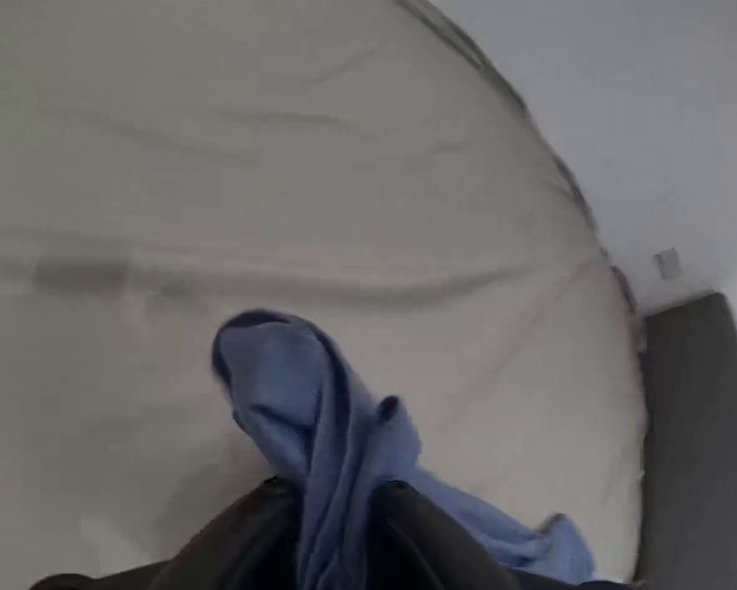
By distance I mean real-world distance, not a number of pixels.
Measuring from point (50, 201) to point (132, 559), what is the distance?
0.711 feet

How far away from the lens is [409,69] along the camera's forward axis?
53.7cm

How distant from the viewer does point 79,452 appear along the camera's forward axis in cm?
12.7

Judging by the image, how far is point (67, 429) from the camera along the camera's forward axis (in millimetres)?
127

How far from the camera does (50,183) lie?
0.510ft

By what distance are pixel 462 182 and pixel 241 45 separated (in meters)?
0.347

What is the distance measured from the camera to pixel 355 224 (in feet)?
1.043

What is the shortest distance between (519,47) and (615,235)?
813 millimetres

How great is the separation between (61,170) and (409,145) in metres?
0.386

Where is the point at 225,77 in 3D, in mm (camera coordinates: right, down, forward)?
(-129, -208, 276)

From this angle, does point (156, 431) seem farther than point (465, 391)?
No

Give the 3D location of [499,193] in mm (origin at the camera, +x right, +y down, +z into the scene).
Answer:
(233, -181, 586)

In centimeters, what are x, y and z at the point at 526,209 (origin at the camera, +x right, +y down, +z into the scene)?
(31.5, -17.1, 65.3)

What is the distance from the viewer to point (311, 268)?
0.887 feet

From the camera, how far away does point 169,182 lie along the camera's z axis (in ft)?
0.698

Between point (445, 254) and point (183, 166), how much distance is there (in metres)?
0.287

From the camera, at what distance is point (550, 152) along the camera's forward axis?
3.633 ft

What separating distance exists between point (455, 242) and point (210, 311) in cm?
30.9

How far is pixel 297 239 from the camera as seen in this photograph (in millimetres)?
270

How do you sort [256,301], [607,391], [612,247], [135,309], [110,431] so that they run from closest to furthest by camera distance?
[110,431] → [135,309] → [256,301] → [607,391] → [612,247]

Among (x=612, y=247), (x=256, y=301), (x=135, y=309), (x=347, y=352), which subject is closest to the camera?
(x=135, y=309)

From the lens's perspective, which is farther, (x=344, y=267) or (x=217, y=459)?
(x=344, y=267)

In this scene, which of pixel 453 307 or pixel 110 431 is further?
pixel 453 307
